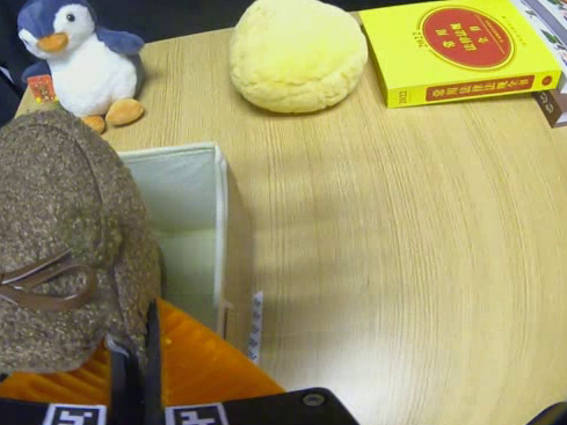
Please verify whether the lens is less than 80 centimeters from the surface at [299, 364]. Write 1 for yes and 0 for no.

1

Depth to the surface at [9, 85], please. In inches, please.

about 27.3 inches

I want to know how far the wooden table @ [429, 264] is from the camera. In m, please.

about 0.368 meters

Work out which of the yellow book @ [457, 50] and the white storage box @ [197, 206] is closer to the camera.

the white storage box

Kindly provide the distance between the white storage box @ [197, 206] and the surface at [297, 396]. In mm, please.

about 251 millimeters

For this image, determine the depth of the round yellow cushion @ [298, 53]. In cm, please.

about 36.6 centimeters

